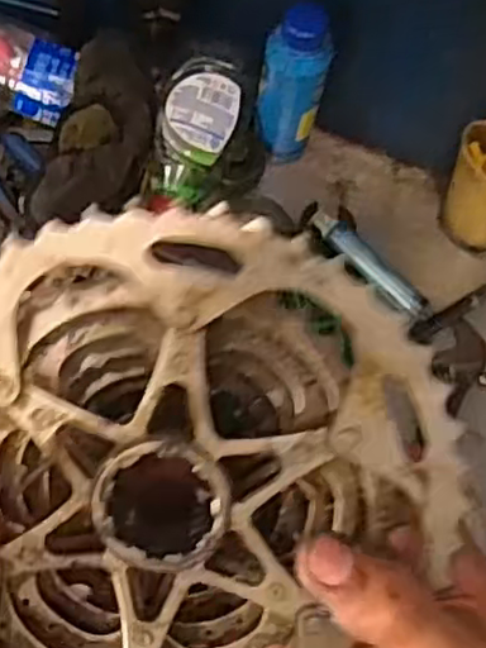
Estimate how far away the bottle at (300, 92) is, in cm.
64.8
